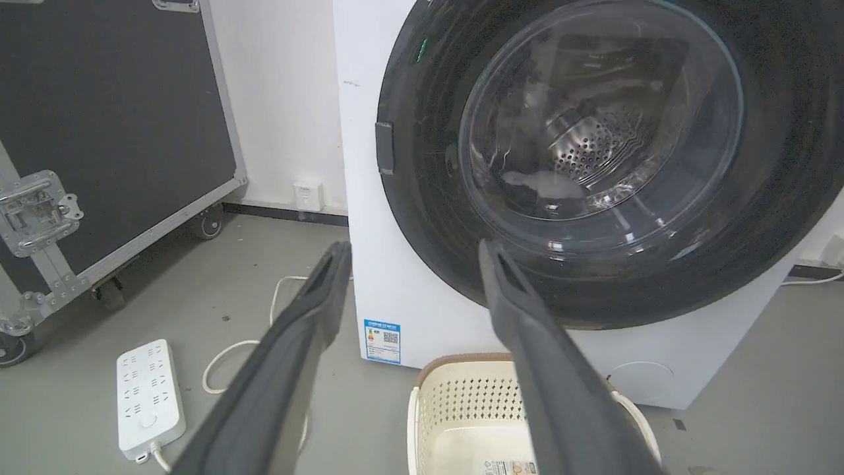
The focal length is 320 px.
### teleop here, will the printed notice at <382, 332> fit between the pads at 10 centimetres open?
Yes.

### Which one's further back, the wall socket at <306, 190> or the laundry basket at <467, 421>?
That would be the wall socket.

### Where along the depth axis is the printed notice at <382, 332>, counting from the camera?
About 0.599 metres.

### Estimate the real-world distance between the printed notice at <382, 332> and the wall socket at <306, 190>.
It comes to 0.697 metres.

